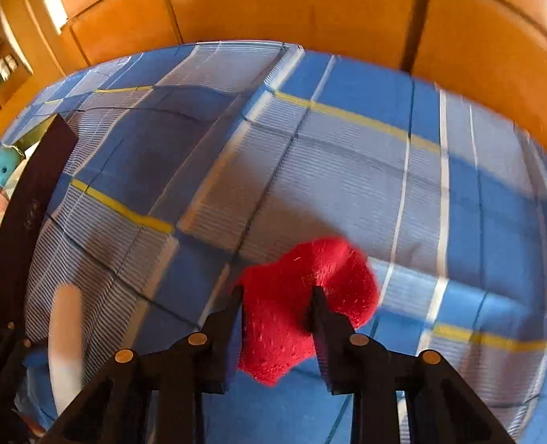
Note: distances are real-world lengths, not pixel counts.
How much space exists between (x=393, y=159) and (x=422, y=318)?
4.84 inches

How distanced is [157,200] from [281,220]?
0.318ft

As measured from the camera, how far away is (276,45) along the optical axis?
26.3cm

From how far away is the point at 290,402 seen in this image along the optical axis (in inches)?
4.26

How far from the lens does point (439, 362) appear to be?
5.9cm

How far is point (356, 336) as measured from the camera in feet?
0.257

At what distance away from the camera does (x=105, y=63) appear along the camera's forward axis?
0.376 metres

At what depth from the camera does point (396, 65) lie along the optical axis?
0.262 metres

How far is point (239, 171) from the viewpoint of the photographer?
0.578 ft

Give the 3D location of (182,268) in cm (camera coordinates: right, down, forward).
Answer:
(-5.7, 2.9, 14.6)

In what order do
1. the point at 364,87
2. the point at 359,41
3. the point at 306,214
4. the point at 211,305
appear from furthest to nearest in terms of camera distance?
the point at 359,41 > the point at 364,87 > the point at 306,214 > the point at 211,305

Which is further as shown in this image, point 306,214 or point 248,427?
point 306,214

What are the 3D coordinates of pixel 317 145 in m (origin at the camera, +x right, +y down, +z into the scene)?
(0.035, -0.060, 0.186)

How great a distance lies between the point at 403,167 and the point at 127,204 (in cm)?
22.4

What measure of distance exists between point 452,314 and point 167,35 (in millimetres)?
563

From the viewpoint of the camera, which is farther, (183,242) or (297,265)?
(183,242)

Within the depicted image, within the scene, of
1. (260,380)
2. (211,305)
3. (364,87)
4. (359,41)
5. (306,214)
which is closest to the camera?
(260,380)

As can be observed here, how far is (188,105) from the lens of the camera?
0.226m

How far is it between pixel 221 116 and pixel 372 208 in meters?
0.156

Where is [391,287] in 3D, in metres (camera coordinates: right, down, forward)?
(0.070, 0.039, 0.131)

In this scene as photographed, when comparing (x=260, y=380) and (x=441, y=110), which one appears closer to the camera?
(x=260, y=380)

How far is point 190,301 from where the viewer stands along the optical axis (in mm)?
136

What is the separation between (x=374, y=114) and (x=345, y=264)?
0.508ft
